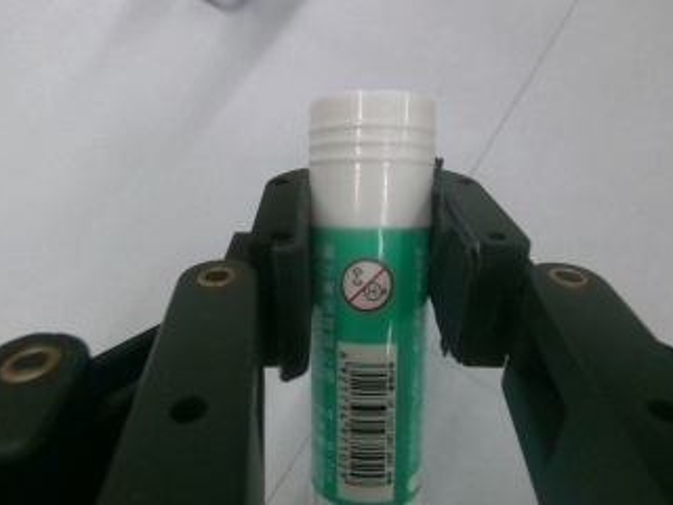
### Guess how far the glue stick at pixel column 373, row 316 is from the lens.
I'd say 80 mm.

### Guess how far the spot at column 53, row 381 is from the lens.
I'd say 55 mm.

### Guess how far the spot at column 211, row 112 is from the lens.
I'd say 189 mm.

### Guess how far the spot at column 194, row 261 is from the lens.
I'd say 169 mm.

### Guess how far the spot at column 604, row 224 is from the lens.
I'd say 165 mm.

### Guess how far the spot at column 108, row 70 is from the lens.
I'd say 199 mm.

